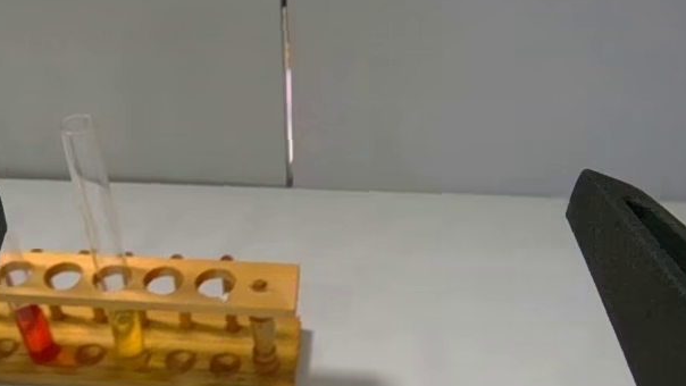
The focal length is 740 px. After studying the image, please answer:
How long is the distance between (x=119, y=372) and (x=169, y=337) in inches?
1.55

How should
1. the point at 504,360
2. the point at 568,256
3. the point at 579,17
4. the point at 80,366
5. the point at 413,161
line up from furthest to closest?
the point at 413,161, the point at 568,256, the point at 579,17, the point at 504,360, the point at 80,366

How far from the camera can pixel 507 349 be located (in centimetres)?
49.0

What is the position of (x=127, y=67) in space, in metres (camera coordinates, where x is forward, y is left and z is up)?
(0.552, 0.165, 0.096)

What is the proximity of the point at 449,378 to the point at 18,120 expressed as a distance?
1.300 feet

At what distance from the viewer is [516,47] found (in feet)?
1.75

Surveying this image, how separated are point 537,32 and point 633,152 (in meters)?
0.13

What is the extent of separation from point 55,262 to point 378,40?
270mm

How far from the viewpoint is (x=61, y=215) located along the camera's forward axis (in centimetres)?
58.2

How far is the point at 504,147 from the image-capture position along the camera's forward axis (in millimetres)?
587

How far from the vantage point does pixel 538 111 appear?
1.860 ft

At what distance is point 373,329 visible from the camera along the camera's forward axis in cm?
49.6

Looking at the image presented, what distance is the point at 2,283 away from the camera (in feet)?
1.33

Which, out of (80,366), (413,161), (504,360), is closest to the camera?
(80,366)

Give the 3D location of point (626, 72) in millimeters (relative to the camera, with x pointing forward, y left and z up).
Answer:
(545, -190, 82)

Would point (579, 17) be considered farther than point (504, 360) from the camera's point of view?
Yes

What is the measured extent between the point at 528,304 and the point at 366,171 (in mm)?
165

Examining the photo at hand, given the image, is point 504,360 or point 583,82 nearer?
point 504,360

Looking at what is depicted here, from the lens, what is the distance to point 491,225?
585 millimetres

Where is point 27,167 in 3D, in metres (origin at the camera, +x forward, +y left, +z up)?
(0.618, 0.277, 0.023)

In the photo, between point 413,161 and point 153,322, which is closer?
point 153,322

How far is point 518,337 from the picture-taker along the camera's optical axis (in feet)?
1.63

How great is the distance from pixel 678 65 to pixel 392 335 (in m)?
0.27
